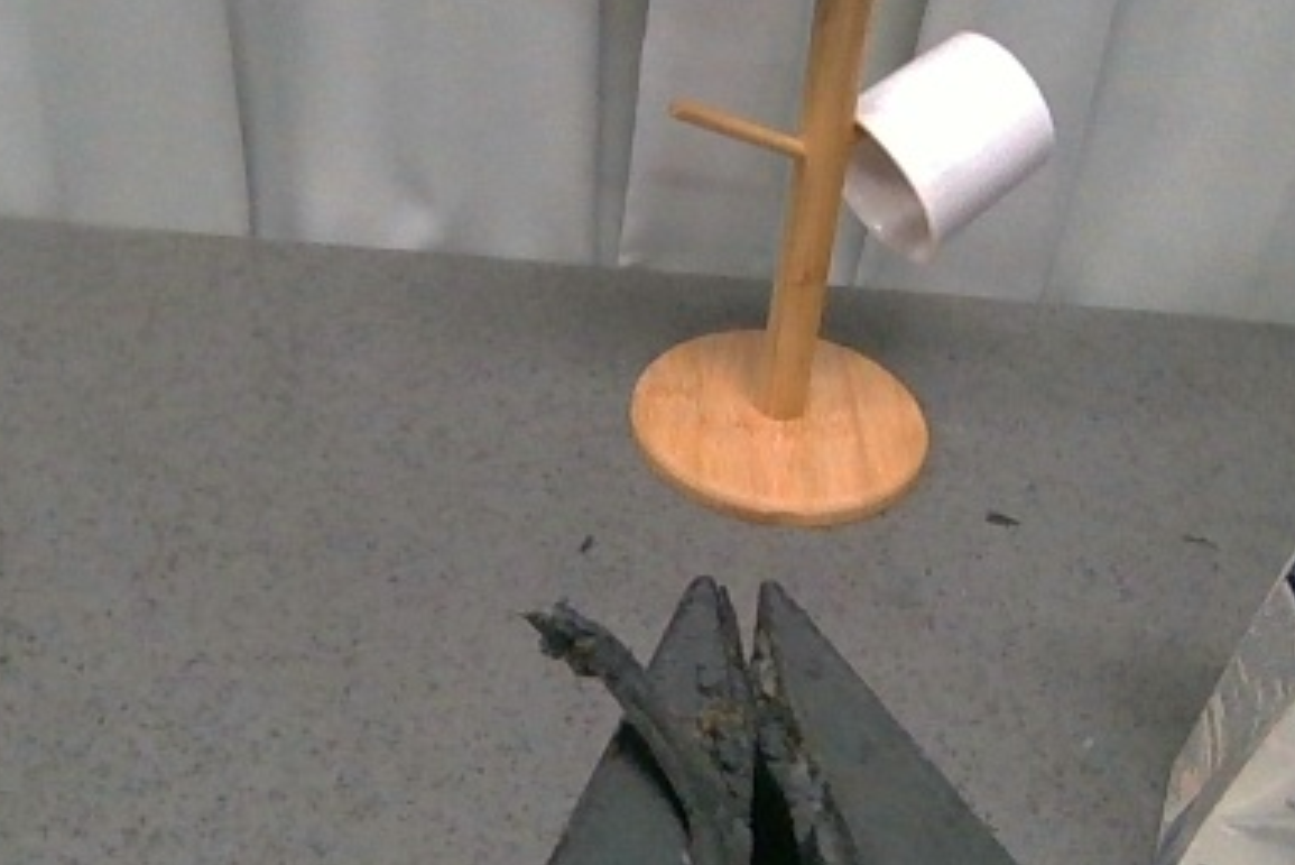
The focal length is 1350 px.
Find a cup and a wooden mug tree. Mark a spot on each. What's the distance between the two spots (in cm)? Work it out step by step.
Cup: pixel (956, 126), depth ≈ 51.1 cm
Wooden mug tree: pixel (771, 425), depth ≈ 58.5 cm
Difference across the image ≈ 13.1 cm
Depth difference = 58.5 - 51.1 = 7.4 cm
Distance = √(difference across the image² + depth difference²) = √(13.1² + 7.4²) = 15.0 cm
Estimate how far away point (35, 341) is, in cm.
62.6
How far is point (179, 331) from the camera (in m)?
0.64
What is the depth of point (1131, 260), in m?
0.70
